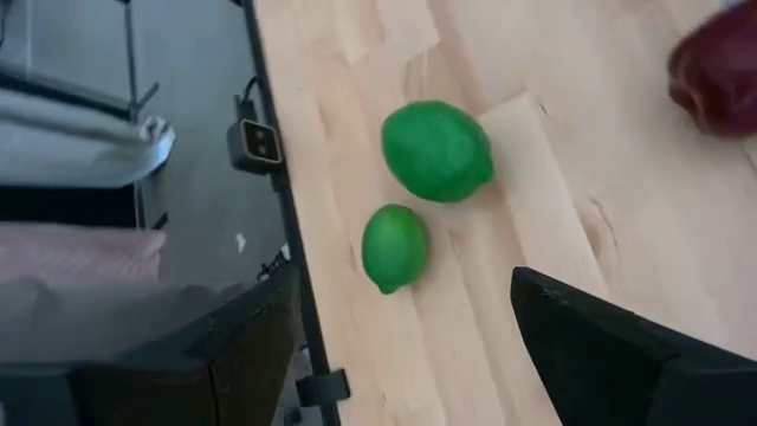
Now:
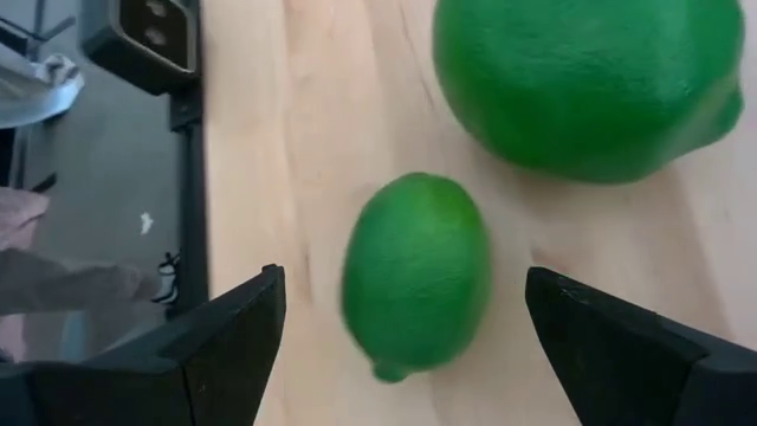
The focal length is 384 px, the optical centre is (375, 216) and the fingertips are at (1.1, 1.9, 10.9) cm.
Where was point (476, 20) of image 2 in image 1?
[393, 143]
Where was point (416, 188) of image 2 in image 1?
[384, 214]
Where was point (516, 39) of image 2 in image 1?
[407, 151]
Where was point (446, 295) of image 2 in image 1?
[400, 257]
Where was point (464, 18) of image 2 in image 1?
[390, 142]
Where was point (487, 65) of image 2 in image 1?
[400, 161]
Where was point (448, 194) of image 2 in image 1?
[397, 215]
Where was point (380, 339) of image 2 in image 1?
[377, 275]
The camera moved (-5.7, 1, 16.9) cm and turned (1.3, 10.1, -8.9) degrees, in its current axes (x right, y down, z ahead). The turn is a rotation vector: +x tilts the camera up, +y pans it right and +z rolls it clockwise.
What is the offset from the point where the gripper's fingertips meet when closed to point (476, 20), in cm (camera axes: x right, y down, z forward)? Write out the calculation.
In image 1: (393, 143)
Lens distortion: small
Corrected for the turn = (393, 143) rotated by (-1.3, -10.1, 8.9) degrees = (336, 150)
Shift in x = 336 - 476 = -140 px
Pixels from centre = 336 - 375 = -39 px
Depth = (focal length * move right - pixels from centre * move ahead) / shift = (384 * (-5.7) - (-39) * 16.9) / (-140) = (-2188.8 - (-659.1)) / (-140) = -1529.7 / (-140) = 10.9 cm
Right of the camera = (x - centre x) * depth / focal length = (476 - 375) * 10.9 / 384 = 2.9 cm
Down from the camera = (y - centre y) * depth / focal length = (20 - 216) * 10.9 / 384 = -5.6 cm
Offset = (right, down, depth) - fingertips = (2.9, -5.6, 10.9) - (1.1, 1.9, 10.9) = (1.8, -7.5, 0.0) cm
Would the fingertips close on that exact spot? no
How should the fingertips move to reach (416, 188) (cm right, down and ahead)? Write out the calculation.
In image 1: (384, 214)
Lens distortion: small
Corrected for the turn = (384, 214) rotated by (-1.3, -10.1, 8.9) degrees = (316, 219)
Shift in x = 316 - 416 = -100 px
Pixels from centre = 316 - 375 = -59 px
Depth = (focal length * move right - pixels from centre * move ahead) / shift = (384 * (-5.7) - (-59) * 16.9) / (-100) = (-2188.8 - (-997.1)) / (-100) = -1191.7 / (-100) = 11.9 cm
Right of the camera = (x - centre x) * depth / focal length = (416 - 375) * 11.9 / 384 = 1.3 cm
Down from the camera = (y - centre y) * depth / focal length = (188 - 216) * 11.9 / 384 = -0.9 cm
Offset = (right, down, depth) - fingertips = (1.3, -0.9, 11.9) - (1.1, 1.9, 10.9) = (0.2, -2.8, 1.0) cm
Would the fingertips close on that exact spot? no
